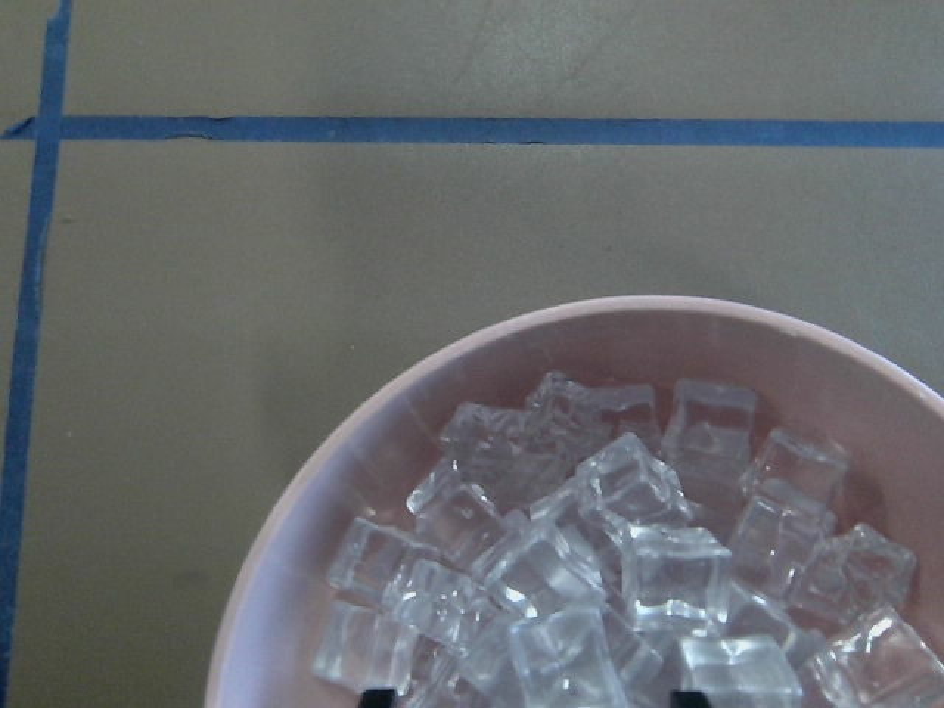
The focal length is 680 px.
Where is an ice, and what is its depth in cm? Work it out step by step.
Pixel: (365, 652)
Edge pixels: (323, 637), (411, 665)
Apparent span = sqrt((411 - 323)^2 + (665 - 637)^2) = 92 px
Physical span: about 2.7 cm
Distance = focal length * physical span / apparent span = 680 * 2.7 / 92 = 20.0 cm
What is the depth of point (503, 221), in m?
0.262
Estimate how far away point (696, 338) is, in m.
0.172
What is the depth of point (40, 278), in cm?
26.7
